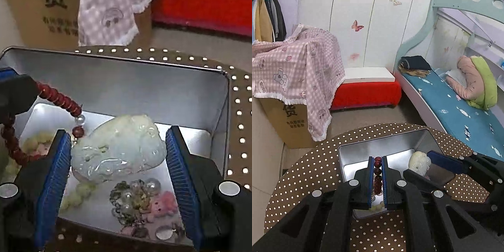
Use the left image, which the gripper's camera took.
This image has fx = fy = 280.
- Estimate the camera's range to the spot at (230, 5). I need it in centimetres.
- 101.3 centimetres.
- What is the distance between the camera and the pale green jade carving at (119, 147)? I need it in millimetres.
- 121 millimetres.
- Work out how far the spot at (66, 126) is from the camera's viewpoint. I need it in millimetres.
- 210 millimetres.
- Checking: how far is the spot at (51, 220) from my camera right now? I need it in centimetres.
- 8.4 centimetres.
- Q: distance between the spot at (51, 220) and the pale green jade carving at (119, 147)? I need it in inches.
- 1.9 inches.
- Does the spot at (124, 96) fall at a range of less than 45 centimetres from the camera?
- Yep.
